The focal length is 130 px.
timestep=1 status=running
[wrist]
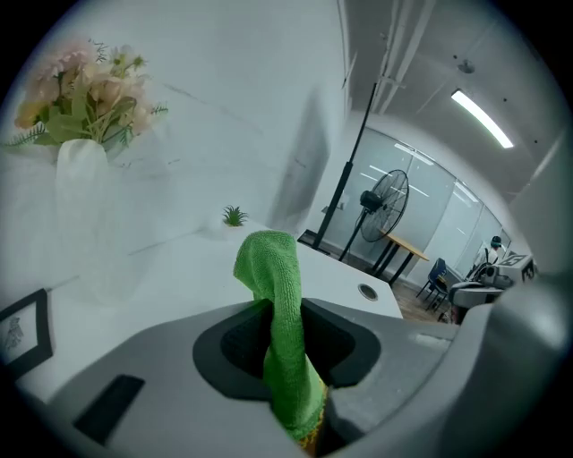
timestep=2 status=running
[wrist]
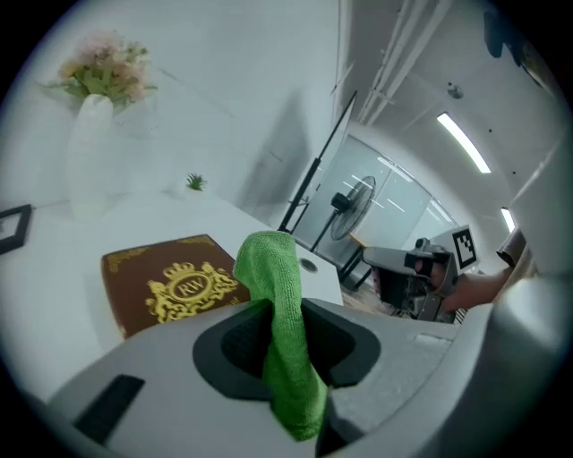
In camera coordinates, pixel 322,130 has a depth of 65.4 in.
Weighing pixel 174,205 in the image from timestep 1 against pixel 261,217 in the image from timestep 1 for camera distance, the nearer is pixel 174,205 in the image from timestep 1.
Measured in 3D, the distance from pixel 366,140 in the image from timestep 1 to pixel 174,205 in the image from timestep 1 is 121.2 in.
